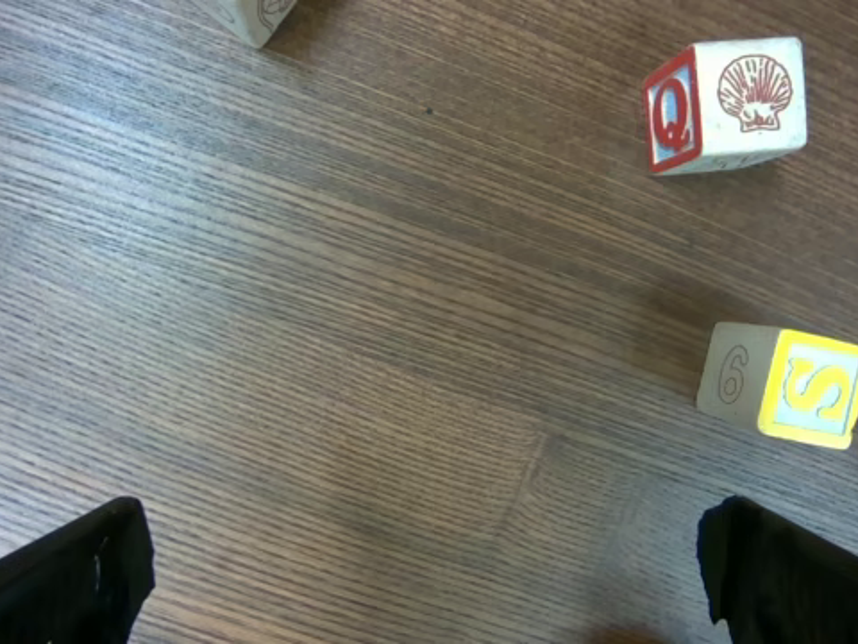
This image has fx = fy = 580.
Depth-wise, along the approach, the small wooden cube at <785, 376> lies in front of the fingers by 6.4 centimeters.
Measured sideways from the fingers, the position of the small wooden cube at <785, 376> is 9.6 centimeters to the right.
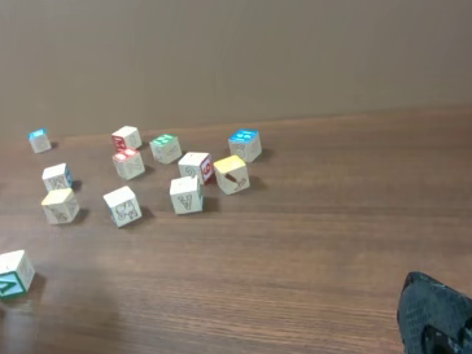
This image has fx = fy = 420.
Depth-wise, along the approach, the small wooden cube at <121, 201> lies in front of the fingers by 31.6 centimeters.
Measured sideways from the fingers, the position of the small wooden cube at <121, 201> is 8.5 centimeters to the left.
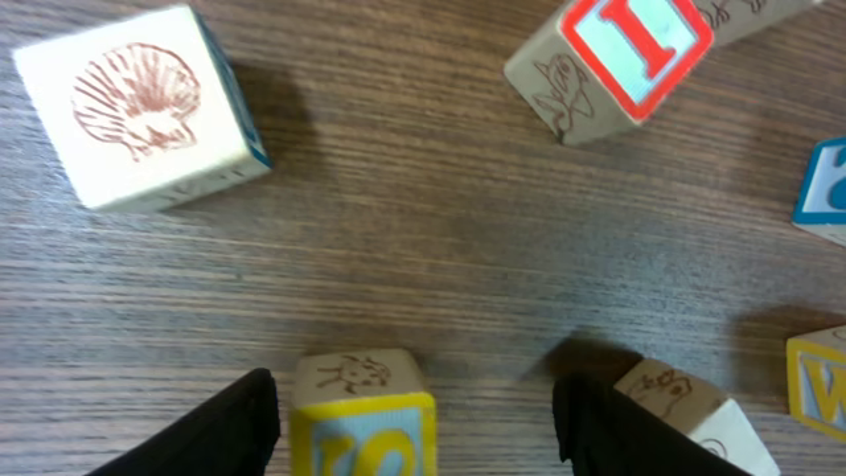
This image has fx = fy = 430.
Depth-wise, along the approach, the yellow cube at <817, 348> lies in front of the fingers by 3.6 centimeters.
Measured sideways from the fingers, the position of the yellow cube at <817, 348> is 12.6 centimeters to the right.
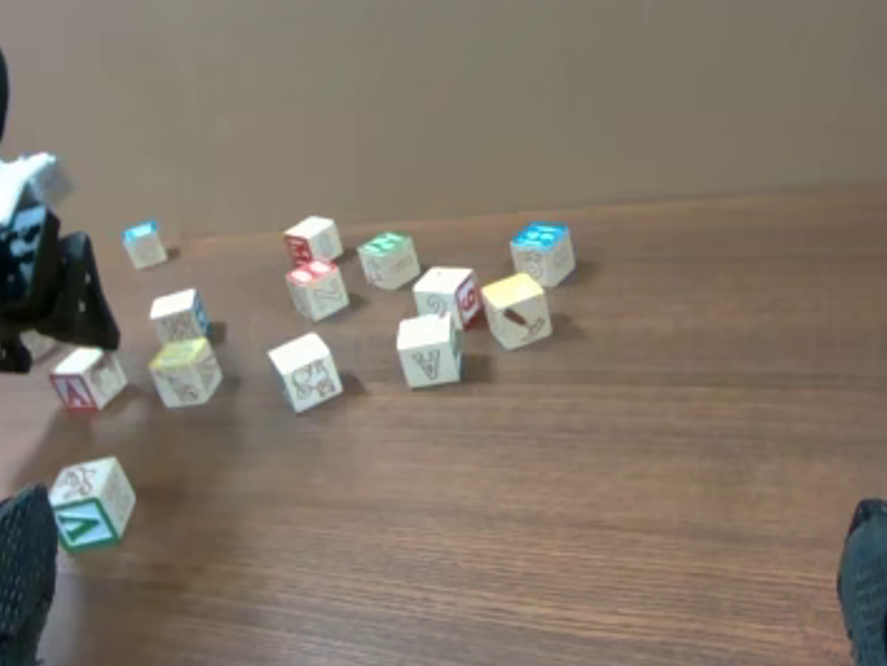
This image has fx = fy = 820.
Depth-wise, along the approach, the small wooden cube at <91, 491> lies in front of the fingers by 22.9 centimeters.
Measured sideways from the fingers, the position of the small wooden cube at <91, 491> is 17.2 centimeters to the left.
